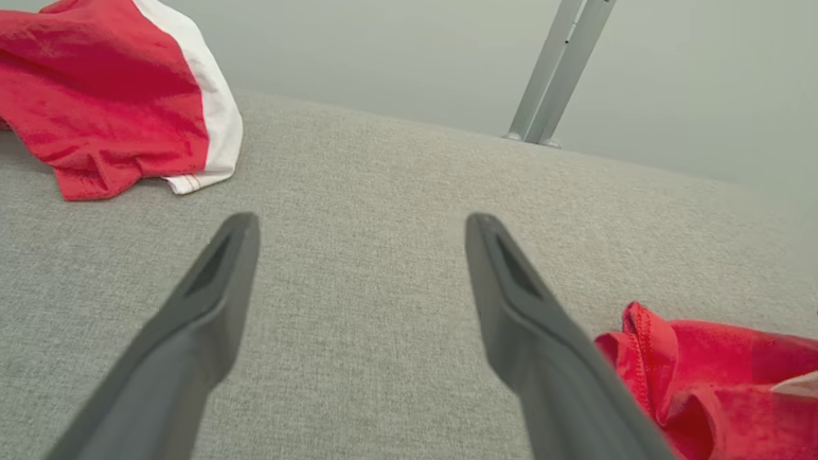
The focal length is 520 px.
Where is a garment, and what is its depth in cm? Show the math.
Pixel: (88, 73)
Endpoints: (36, 14), (78, 198)
Size in the image = √((78 - 36)² + (198 - 14)²) = 189 px
Real size ≈ 11.2 cm
Distance = focal length · real size / size in the image = 520 · 11.2 / 189 = 30.8 cm
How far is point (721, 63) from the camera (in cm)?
78.1
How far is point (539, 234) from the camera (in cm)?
36.1
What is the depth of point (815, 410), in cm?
23.0
